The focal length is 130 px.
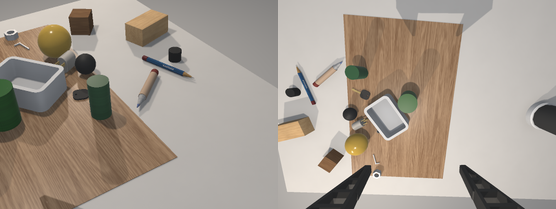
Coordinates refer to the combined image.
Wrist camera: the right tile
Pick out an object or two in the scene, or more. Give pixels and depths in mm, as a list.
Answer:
- cylinder (407,101): 342 mm
- charger (359,124): 388 mm
- ball (350,113): 377 mm
- key (363,94): 399 mm
- marker (326,75): 373 mm
- tray (387,117): 417 mm

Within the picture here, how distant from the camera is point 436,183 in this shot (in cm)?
48.5

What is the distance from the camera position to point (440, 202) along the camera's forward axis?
1.549m

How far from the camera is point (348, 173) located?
467 millimetres

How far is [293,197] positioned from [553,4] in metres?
2.504

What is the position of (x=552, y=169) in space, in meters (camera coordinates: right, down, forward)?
(0.498, 0.240, 0.480)

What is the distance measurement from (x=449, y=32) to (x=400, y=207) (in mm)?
1879

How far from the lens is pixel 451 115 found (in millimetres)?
424

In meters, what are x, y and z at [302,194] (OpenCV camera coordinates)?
(-1.312, 1.025, 1.485)

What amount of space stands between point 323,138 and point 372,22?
0.395 metres

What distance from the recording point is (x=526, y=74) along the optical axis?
1.305ft

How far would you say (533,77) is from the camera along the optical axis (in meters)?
0.401

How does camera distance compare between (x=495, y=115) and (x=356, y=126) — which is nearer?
(x=356, y=126)

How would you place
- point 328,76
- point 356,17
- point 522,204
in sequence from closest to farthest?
1. point 356,17
2. point 328,76
3. point 522,204

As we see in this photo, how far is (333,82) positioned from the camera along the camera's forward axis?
15.48 inches

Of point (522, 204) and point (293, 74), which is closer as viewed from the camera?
point (293, 74)

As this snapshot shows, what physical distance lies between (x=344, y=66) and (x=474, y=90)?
15.67 inches

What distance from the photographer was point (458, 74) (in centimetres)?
39.5
